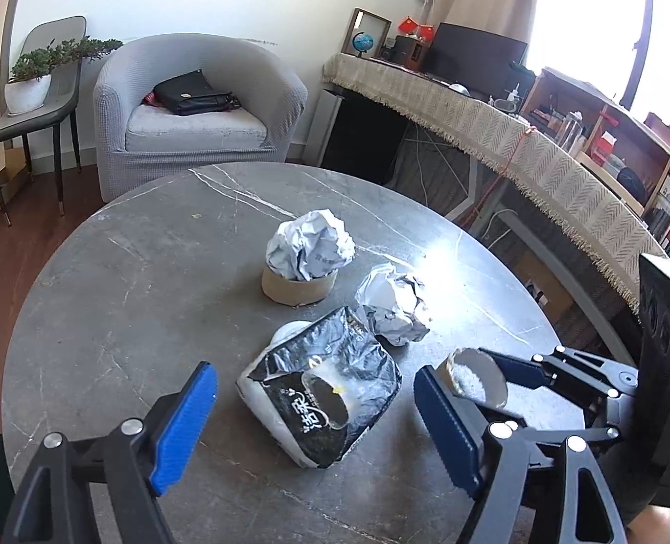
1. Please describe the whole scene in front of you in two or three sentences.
You are looking over a round grey marble-patterned table holding a black and white plastic packet, crumpled silvery balls and cardboard rings, with dark gripper jaws at both sides of the view. Behind the table are a grey armchair with a black bag on it and a chair with a potted plant. A desk with a fringed cloth, a monitor and assorted items stands by a bright window.
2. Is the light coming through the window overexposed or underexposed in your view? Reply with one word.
Overexposed
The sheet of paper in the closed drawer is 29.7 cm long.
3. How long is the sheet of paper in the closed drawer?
The sheet of paper is 29.7 cm long.
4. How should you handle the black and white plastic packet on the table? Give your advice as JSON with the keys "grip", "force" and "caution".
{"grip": "pinch it across opposite sides", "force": "gentle", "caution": "the soft plastic may slip or tear, so lift slowly"}
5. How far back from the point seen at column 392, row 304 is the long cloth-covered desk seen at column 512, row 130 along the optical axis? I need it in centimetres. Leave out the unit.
51.9
